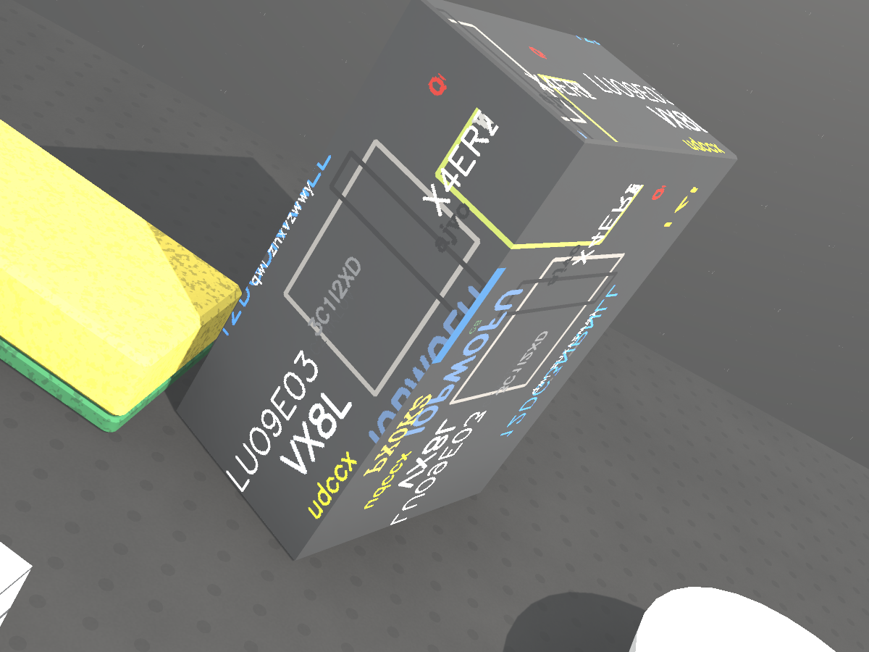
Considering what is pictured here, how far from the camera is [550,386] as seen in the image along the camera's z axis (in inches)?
14.88

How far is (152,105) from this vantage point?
1.700ft

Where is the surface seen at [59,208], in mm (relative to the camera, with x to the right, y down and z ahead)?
(-118, -37, 355)

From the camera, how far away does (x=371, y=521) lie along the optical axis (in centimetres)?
35.2

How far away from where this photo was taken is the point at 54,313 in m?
0.319

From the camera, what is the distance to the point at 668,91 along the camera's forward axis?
2.384 ft

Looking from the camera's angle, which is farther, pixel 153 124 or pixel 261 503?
pixel 153 124

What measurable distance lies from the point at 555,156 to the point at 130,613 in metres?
0.155

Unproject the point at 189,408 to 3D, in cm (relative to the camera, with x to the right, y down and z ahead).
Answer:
(-7.6, 2.6, 35.1)

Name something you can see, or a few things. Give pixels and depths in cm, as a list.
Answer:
- box (443, 272): 29.0 cm

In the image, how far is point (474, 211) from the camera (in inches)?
11.16

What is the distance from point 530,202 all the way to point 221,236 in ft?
0.702

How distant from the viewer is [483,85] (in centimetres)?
27.9

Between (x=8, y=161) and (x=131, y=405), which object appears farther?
(x=8, y=161)

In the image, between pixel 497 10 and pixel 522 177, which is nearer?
pixel 522 177

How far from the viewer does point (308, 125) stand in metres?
0.745

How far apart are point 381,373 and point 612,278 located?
0.274 ft
